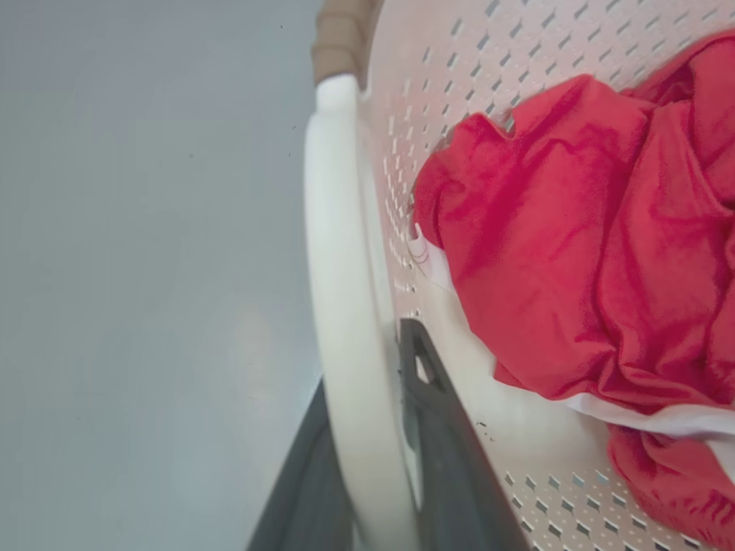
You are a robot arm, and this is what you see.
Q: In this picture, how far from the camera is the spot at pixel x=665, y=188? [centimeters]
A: Roughly 15.6 centimeters.
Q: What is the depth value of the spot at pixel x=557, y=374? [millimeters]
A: Roughly 177 millimeters.
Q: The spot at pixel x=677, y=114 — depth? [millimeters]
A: Roughly 154 millimeters.
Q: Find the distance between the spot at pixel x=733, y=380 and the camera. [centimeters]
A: Roughly 14.4 centimeters.
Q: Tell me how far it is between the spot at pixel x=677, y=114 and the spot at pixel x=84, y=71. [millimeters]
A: Roughly 559 millimeters.
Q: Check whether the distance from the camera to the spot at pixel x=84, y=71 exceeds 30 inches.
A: No.
